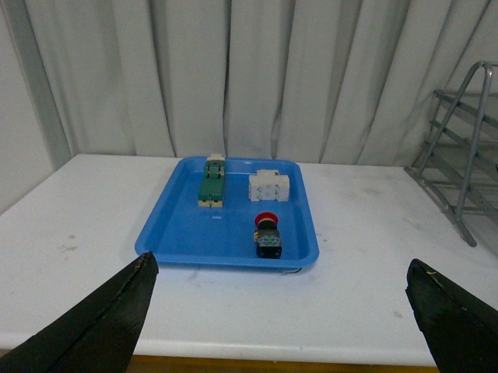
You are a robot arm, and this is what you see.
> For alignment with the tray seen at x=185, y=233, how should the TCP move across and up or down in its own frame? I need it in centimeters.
Left 11.2 centimeters, then down 24.8 centimeters.
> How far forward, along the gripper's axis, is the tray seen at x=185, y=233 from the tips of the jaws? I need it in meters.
Approximately 0.332 meters.
